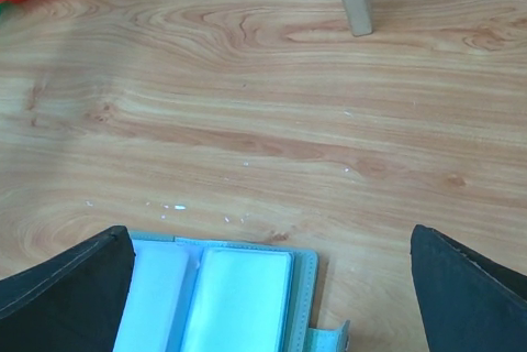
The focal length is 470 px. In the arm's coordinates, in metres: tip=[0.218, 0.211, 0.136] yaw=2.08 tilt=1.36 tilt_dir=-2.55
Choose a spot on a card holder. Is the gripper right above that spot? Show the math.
Card holder: pixel (215, 344)
Spot straight below the gripper: (342, 317)
Offset right in the picture ≈ -0.069 m
Offset up in the picture ≈ -0.013 m
Picture right, in the arm's axes = (cos(yaw), sin(yaw)) = (cos(2.08), sin(2.08)) = (-0.487, 0.873)
Picture up, in the arm's axes = (-sin(yaw), cos(yaw)) = (-0.873, -0.487)
Move = offset right × picture right + offset up × picture up = -0.069 × (-0.487, 0.873) + (-0.013) × (-0.873, -0.487) = (0.045, -0.054) m
Target = tip + move = (0.218, 0.211) + (0.045, -0.054) = (0.263, 0.157) m
Length of the move = √(0.045² + (-0.054)²) = 0.070 m
Lined up (within 0.02 m)? 0.070 ≥ 0.02, so no
